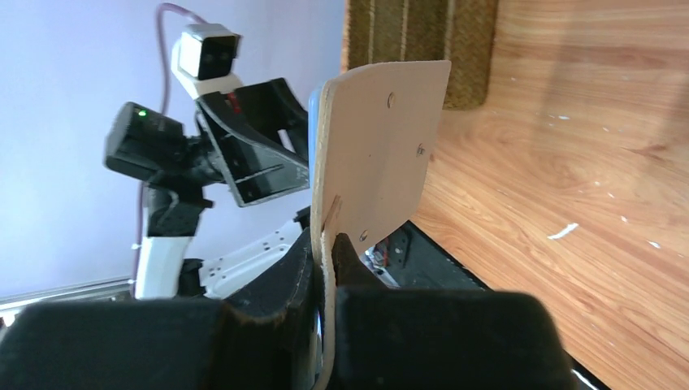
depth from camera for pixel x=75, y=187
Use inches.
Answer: 27.6
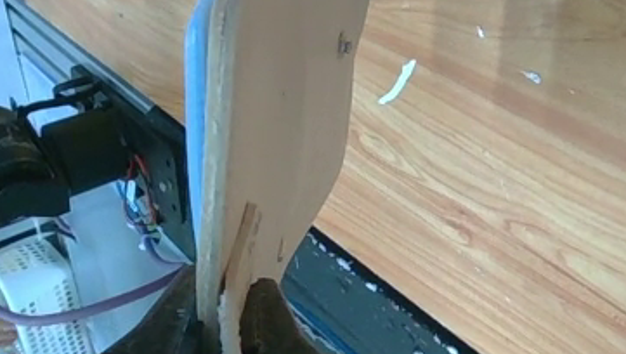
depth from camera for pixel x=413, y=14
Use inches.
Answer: 11.8
